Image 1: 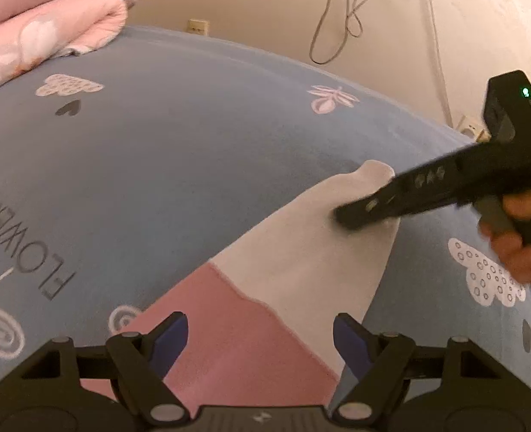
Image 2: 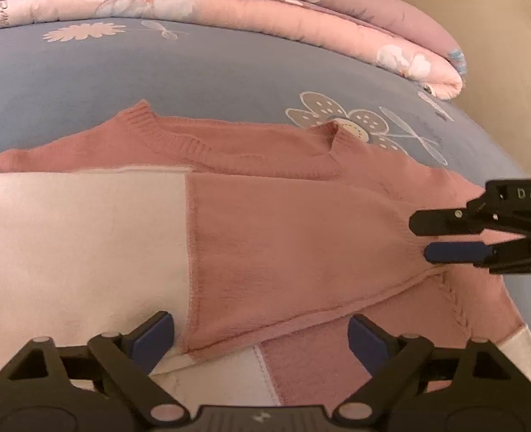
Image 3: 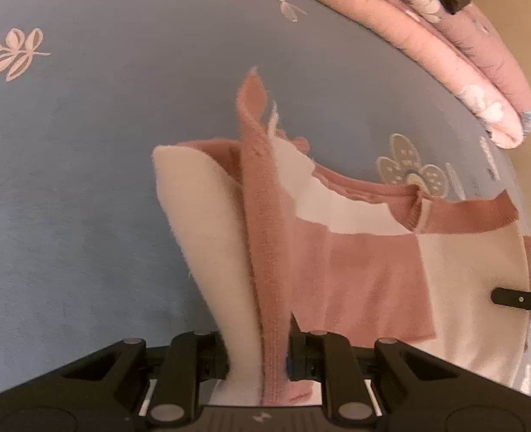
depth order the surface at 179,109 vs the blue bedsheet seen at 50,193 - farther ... surface at 179,109
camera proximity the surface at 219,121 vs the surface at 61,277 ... surface at 61,277
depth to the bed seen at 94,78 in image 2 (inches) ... 11.9
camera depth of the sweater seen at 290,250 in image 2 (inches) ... 8.0
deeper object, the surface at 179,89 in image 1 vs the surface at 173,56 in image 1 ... surface at 173,56 in image 1
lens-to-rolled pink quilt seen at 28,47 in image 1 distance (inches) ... 14.6
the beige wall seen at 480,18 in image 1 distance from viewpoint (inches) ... 26.4
